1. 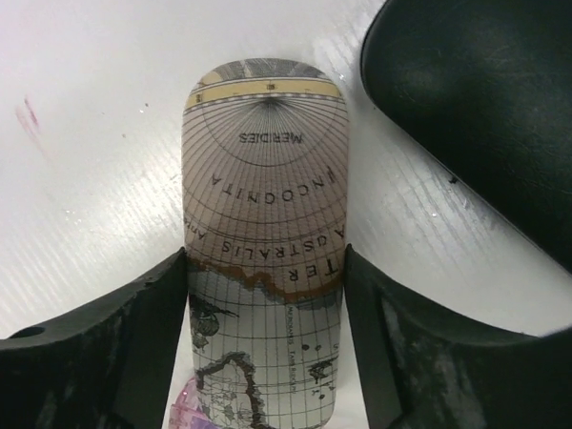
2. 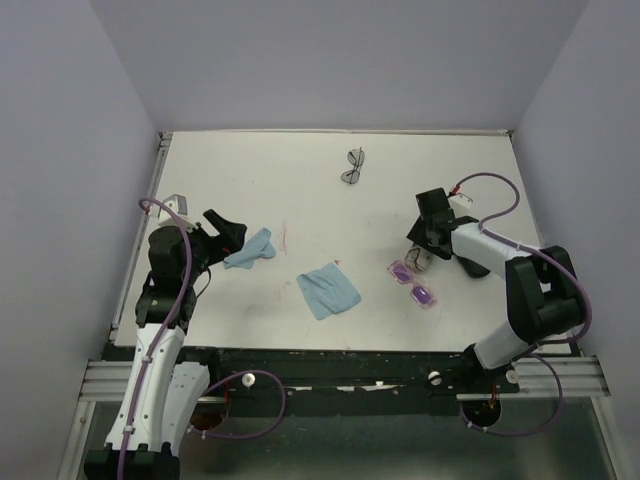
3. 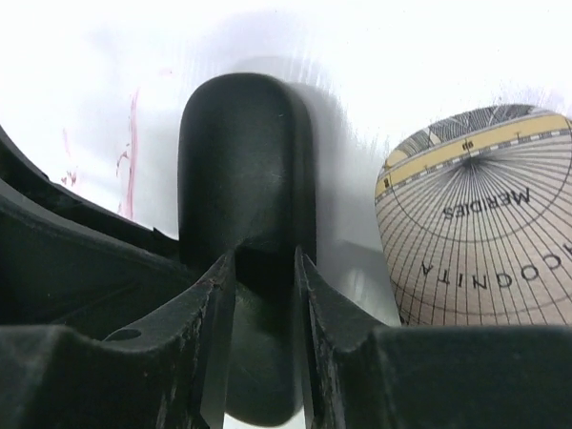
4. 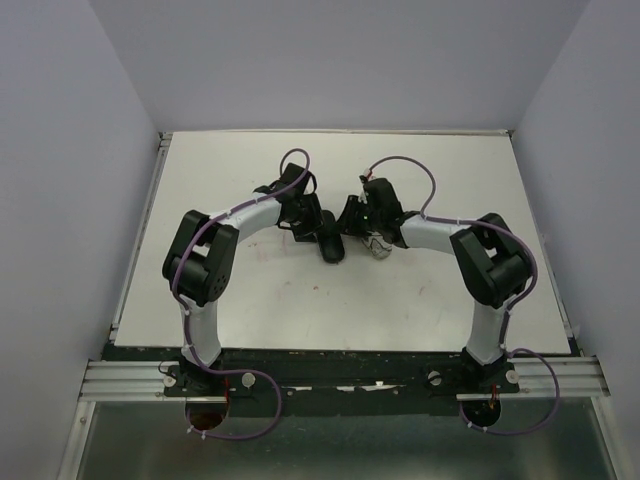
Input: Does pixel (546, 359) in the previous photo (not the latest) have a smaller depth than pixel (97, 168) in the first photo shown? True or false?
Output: true
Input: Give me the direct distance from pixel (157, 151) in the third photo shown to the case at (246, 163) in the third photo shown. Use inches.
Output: 4.1 inches
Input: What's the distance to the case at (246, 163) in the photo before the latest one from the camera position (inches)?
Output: 5.8 inches
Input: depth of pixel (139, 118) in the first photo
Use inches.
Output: 6.3 inches
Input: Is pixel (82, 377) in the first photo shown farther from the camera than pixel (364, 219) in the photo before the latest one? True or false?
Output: false
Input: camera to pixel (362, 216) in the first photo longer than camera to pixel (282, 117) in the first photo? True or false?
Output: true
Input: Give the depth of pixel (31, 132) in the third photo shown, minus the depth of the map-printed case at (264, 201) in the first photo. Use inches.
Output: 7.7 inches
